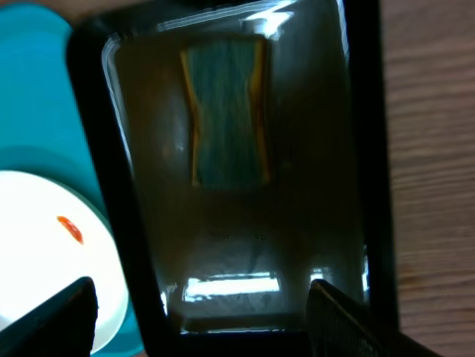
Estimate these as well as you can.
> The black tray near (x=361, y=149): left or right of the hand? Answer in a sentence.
The lateral correction needed for the black tray near (x=361, y=149) is to the right.
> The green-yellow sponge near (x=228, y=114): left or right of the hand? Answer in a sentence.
The lateral correction needed for the green-yellow sponge near (x=228, y=114) is to the right.
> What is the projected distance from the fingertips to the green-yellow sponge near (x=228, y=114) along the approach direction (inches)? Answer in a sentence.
The green-yellow sponge near (x=228, y=114) lies ahead of the gripper tips, along the gripper axis, by 6.2 in.
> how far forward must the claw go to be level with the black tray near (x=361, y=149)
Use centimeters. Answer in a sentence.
Looking down the gripper's axis, the fingertips are behind the black tray near (x=361, y=149) by 14.1 cm.
